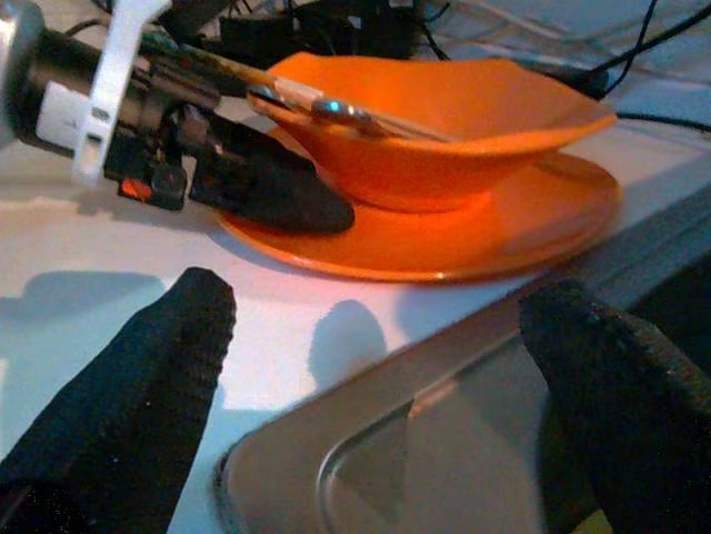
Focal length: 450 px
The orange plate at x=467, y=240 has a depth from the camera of 23 centimeters.
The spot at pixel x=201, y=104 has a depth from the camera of 19 centimeters.
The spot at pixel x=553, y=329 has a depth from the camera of 9 centimeters.
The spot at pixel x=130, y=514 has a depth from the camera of 6 centimeters.
